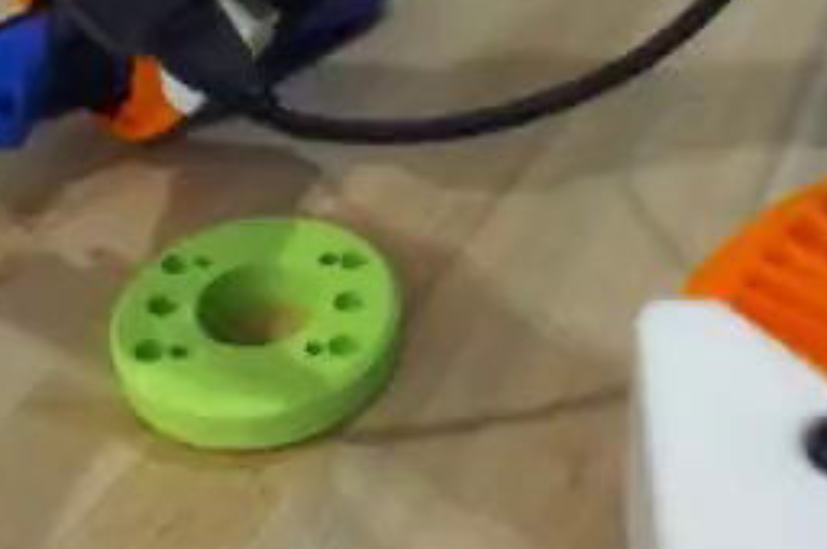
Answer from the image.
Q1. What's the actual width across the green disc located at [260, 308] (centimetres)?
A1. About 8.6cm across.

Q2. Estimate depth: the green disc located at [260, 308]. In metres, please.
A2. Looks like 0.389m.

